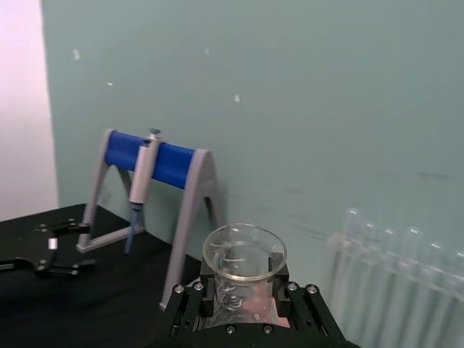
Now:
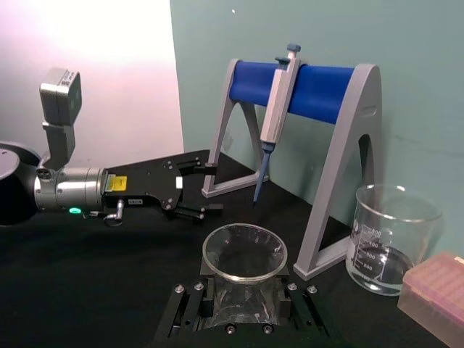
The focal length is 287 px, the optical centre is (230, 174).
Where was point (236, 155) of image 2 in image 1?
[114, 208]
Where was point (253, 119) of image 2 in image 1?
[127, 179]
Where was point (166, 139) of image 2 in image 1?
[37, 192]
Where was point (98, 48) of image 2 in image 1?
out of view
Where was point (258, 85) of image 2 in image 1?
[129, 154]
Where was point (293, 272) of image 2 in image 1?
[160, 310]
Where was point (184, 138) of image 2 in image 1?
[60, 192]
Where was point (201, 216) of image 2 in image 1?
[75, 272]
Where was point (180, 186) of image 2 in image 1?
[54, 247]
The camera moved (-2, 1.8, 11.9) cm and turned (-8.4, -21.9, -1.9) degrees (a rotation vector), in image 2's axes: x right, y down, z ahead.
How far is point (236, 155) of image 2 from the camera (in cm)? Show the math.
Same point in image 1: (114, 208)
Lens distortion: small
Corrected for the turn = (114, 208) rotated by (8.4, 21.9, 1.9) degrees = (230, 163)
Disparity in y = 163 − 155 = 8 px, too small to triangulate
Depth by eye ≈ 79.7 cm
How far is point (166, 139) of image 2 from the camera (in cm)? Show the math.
Same point in image 1: (37, 192)
Lens distortion: small
Corrected for the turn = (37, 192) rotated by (8.4, 21.9, 1.9) degrees = (169, 146)
Disparity in y = 146 − 139 = 7 px, too small to triangulate
Depth by eye ≈ 113.6 cm
